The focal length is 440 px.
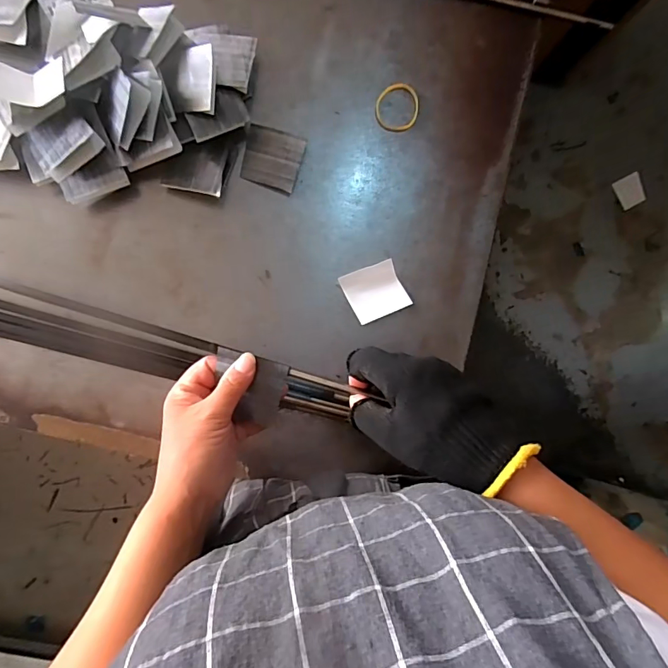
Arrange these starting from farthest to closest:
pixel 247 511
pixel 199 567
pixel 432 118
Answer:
pixel 432 118, pixel 247 511, pixel 199 567

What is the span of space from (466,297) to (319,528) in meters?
0.285

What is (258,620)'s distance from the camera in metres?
0.199

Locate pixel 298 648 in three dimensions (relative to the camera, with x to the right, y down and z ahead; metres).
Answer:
(-0.015, 0.132, 0.186)

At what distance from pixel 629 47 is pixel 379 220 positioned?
147.7 centimetres

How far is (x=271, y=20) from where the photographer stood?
0.445 metres

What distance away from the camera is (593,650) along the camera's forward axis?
169mm

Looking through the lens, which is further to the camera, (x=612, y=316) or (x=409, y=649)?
(x=612, y=316)

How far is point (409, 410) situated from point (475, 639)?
148 mm

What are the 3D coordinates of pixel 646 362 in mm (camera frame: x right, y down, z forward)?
(1032, 95, 1463)

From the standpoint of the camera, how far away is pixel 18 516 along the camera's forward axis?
1.176 meters

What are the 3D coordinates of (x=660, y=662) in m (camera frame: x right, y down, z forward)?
(0.117, 0.117, 0.158)

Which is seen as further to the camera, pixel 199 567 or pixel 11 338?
pixel 11 338

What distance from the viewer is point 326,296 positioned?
444 millimetres

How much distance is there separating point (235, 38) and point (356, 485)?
425 millimetres

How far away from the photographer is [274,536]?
273mm

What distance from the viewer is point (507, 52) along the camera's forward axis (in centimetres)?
47.7

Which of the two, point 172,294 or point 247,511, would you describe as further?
point 172,294

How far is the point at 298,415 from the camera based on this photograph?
1.423 ft

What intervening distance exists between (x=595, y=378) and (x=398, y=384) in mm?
1364

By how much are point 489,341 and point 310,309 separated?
40.84 inches

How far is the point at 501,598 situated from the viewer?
188 millimetres

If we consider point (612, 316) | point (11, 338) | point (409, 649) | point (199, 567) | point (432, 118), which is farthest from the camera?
point (612, 316)
